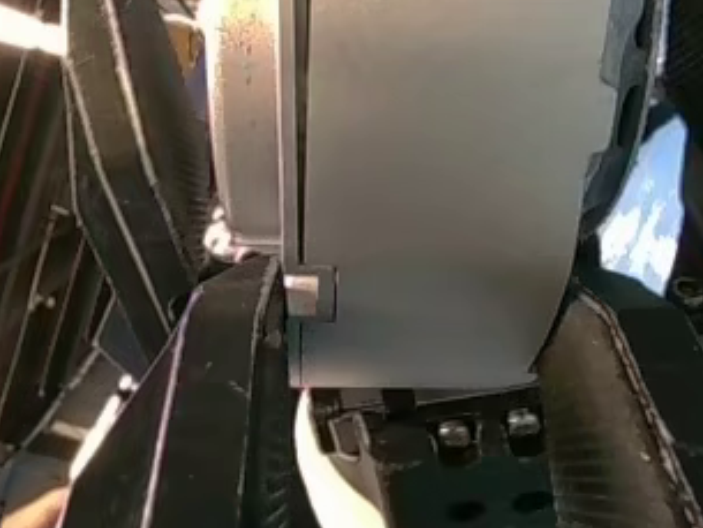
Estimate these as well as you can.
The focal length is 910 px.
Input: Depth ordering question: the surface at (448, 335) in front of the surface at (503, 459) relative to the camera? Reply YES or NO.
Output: YES
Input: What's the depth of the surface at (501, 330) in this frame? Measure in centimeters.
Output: 8.8 cm from the camera.
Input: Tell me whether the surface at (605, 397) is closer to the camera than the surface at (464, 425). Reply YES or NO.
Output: YES
